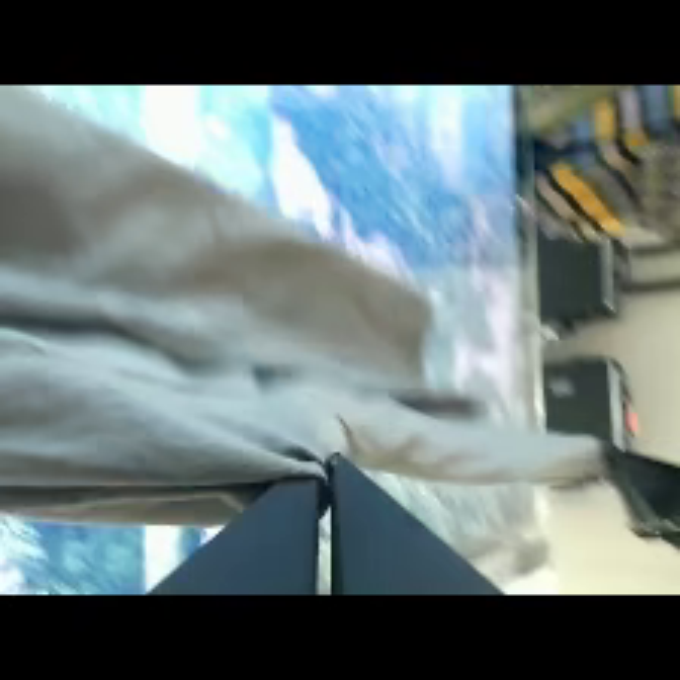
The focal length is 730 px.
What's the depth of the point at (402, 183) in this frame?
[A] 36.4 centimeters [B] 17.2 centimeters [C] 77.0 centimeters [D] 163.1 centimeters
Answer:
C
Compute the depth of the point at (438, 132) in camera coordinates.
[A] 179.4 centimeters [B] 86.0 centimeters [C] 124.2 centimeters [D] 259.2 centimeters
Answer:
B
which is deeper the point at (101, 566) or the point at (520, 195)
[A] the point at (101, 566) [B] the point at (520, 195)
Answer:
B
